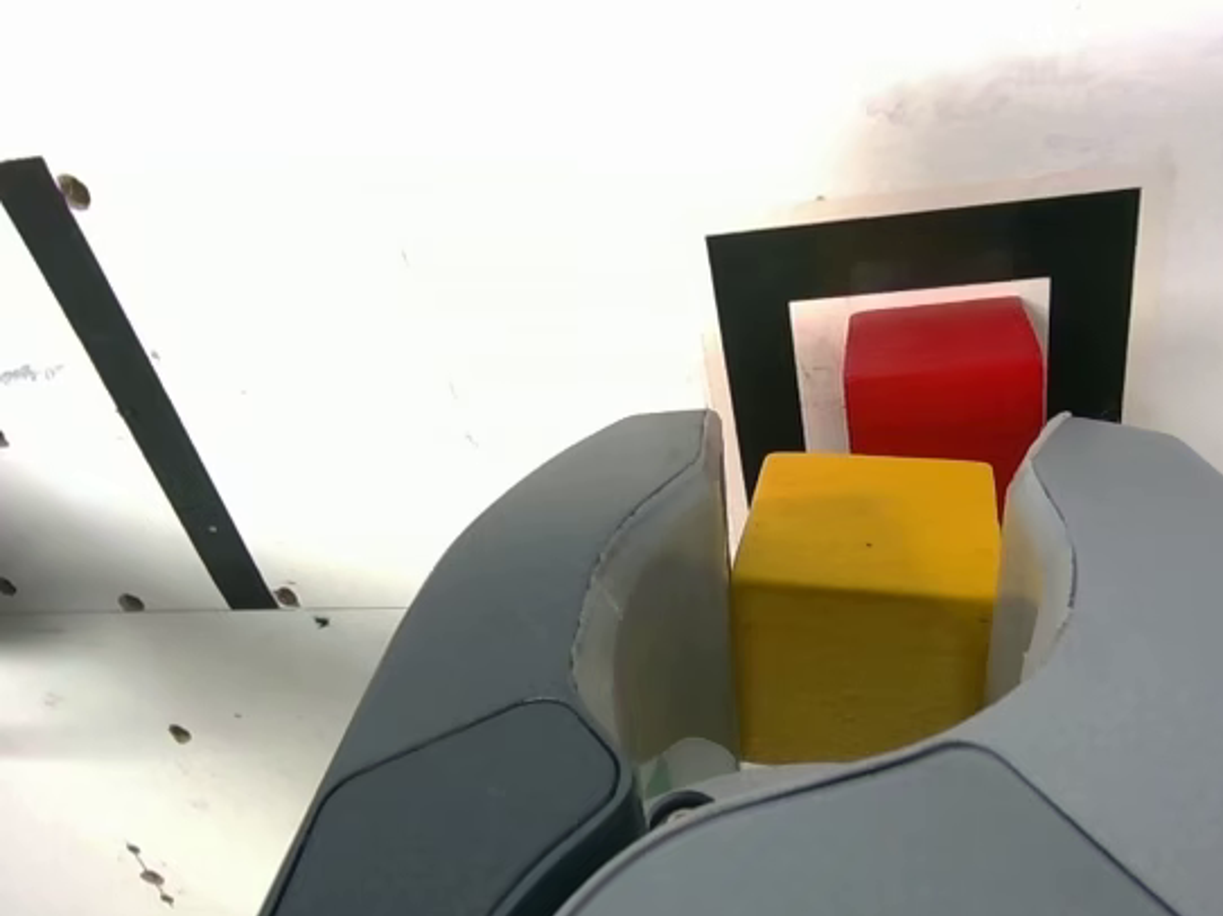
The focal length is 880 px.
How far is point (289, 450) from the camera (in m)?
0.266
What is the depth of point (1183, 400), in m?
0.214
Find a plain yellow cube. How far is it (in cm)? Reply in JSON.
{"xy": [840, 644], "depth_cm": 12.0}
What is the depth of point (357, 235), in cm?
22.6
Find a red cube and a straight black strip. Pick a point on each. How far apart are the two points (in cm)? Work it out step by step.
Red cube: pixel (939, 375), depth: about 18.2 cm
Straight black strip: pixel (62, 256), depth: about 24.3 cm
Difference across the image: about 23.3 cm
Depth difference = 24.3 - 18.2 = 6.1 cm
Straight-line distance = sqrt(difference across the image^2 + depth difference^2) = sqrt(23.3^2 + 6.1^2) = 24.1 cm
